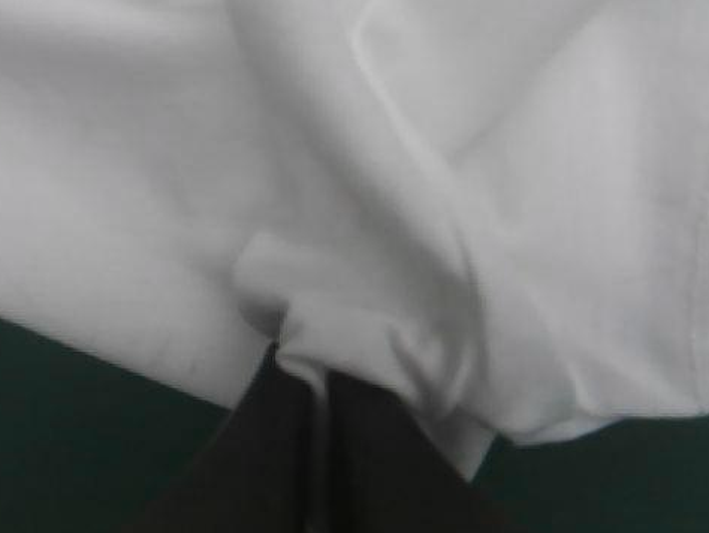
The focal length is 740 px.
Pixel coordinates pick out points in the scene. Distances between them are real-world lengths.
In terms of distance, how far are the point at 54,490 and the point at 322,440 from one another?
0.233 ft

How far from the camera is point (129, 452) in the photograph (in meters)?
0.143

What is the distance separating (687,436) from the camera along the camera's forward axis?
0.120 meters

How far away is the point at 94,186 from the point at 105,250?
0.037ft

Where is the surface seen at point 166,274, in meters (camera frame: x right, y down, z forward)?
(-0.032, 0.001, 0.126)

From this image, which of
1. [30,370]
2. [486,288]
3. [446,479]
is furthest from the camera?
[30,370]

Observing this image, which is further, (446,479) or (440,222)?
(440,222)

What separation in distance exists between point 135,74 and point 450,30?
50mm

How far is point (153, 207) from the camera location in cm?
12.5

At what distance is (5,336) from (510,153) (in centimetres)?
10.0

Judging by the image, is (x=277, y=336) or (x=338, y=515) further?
(x=277, y=336)

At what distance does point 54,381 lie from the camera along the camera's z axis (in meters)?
0.142

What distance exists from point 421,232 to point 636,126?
3.5 cm

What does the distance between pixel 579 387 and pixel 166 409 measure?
0.072 metres

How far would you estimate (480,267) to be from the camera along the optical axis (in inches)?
4.35

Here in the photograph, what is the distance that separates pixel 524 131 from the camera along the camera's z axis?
0.111 metres

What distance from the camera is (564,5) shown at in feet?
0.341

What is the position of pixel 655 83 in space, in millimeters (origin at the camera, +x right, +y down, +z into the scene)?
(43, -26, 108)

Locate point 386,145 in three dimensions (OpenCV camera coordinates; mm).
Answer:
(5, -18, 109)

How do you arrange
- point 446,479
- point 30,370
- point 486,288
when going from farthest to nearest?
point 30,370 → point 486,288 → point 446,479

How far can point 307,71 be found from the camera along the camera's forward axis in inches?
4.22

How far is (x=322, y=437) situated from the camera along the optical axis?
0.364 feet
